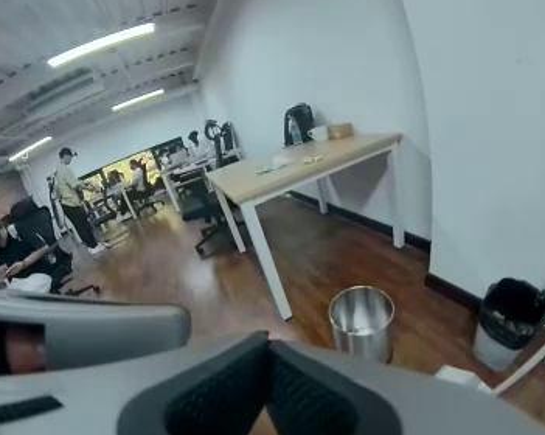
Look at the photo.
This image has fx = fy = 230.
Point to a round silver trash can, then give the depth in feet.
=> [359, 322], 3.2 ft
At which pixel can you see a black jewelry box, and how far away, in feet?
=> black jewelry box not found
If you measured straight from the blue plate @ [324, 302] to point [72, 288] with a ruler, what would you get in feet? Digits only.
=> no blue plate in view
